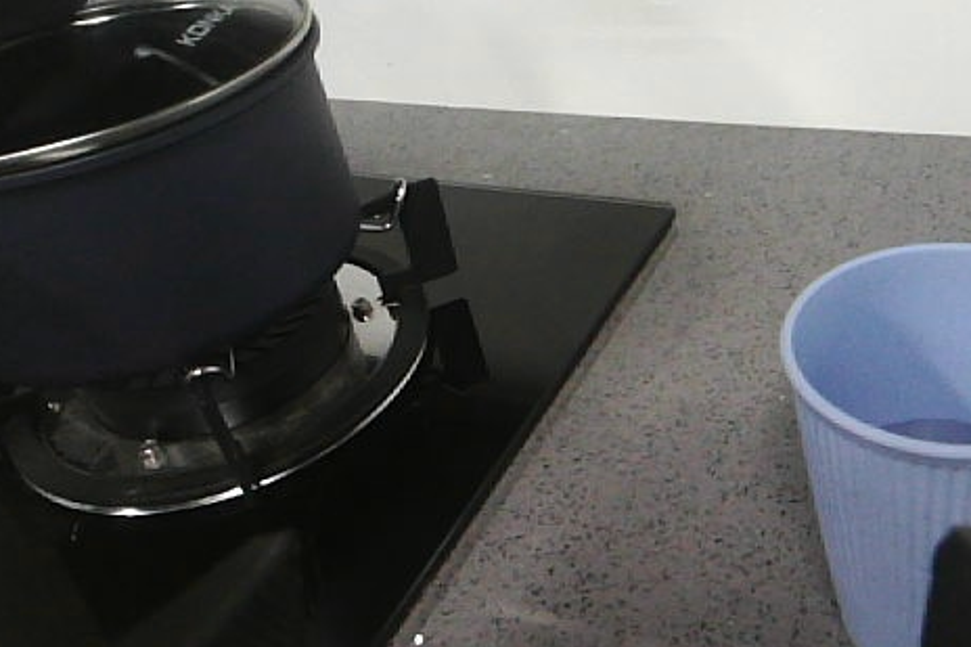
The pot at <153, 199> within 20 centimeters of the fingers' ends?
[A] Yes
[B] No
B
